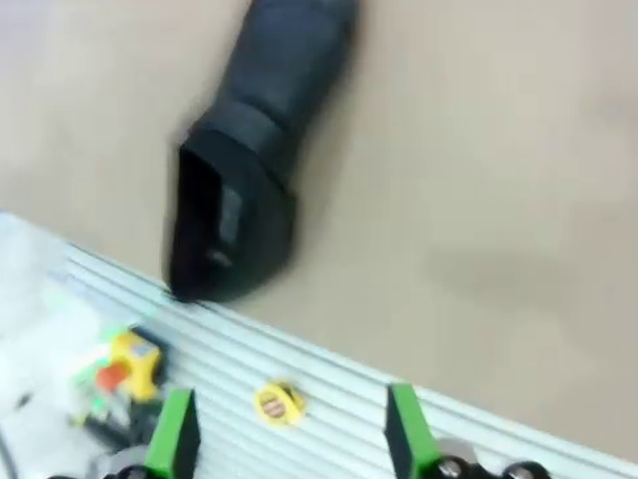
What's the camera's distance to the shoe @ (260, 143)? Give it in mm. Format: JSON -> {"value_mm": 261}
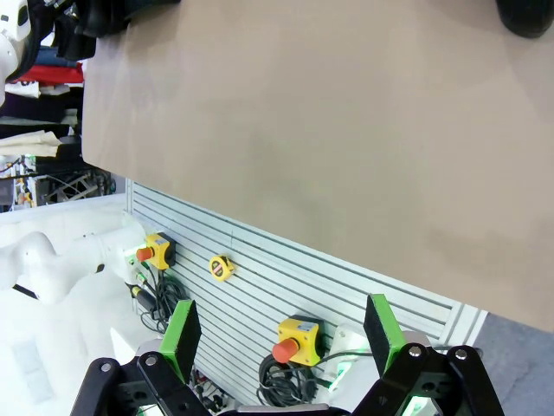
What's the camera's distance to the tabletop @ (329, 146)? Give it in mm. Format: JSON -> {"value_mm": 369}
